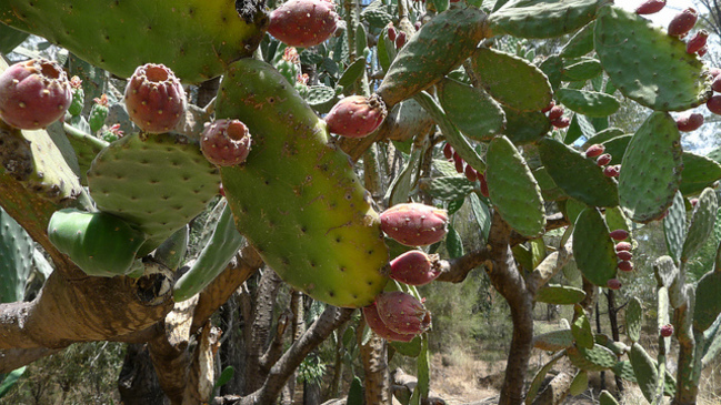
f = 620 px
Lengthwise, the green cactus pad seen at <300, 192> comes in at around 28.8 cm.
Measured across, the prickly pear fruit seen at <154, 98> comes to 5.2 cm.
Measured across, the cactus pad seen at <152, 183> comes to 13.6 cm.
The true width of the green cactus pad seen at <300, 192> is 13.7 cm.
